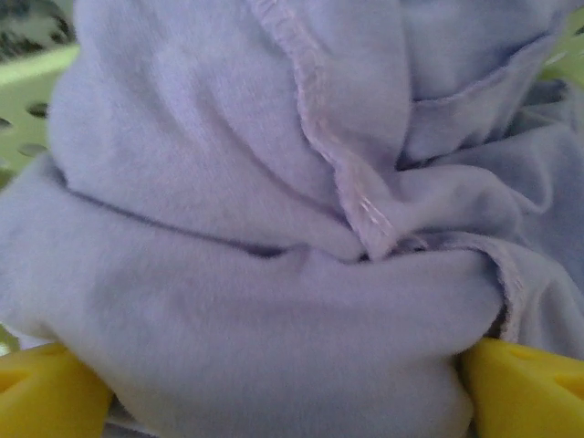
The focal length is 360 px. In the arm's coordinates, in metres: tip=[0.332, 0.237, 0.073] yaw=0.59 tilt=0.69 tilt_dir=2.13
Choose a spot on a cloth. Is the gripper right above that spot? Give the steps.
Cloth: pixel (290, 200)
Where the gripper would land: (289, 353)
Gap right in the image ≈ -0.001 m
Gap up in the image ≈ 0.033 m
Image right, in the arm's axes = (cos(yaw), sin(yaw)) = (cos(0.59), sin(0.59)) = (0.831, 0.556)
Image up, in the arm's axes = (-sin(yaw), cos(yaw)) = (-0.556, 0.831)
Move = gap right × image right + gap up × image up = -0.001 × (0.831, 0.556) + 0.033 × (-0.556, 0.831) = (-0.019, 0.027) m
Target = tip + move = (0.332, 0.237) + (-0.019, 0.027) = (0.313, 0.264) m
Distance to move = √((-0.019)² + 0.027²) = 0.033 m
Lined up (within 0.02 m)? 0.033 ≥ 0.02, so no
